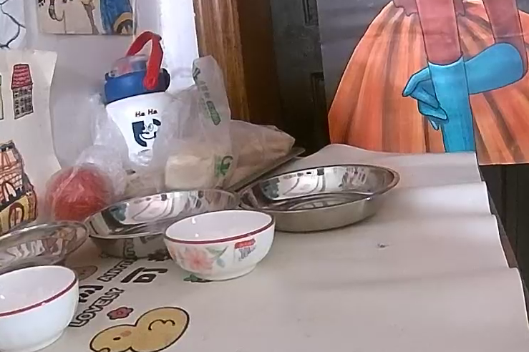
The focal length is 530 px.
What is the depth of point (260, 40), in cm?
95.5
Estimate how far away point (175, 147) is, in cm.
60.0
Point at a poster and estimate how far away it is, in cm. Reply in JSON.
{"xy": [462, 28], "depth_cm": 99.0}
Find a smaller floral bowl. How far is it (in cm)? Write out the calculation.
Location: (219, 243)
Endpoints: (165, 245), (271, 245)
Size in the image = 271 - 165 = 106 px
True size ≈ 8.0 cm
Depth = focal length * true size / size in the image = 530 * 8.0 / 106 = 40.0 cm
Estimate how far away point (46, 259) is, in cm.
43.2
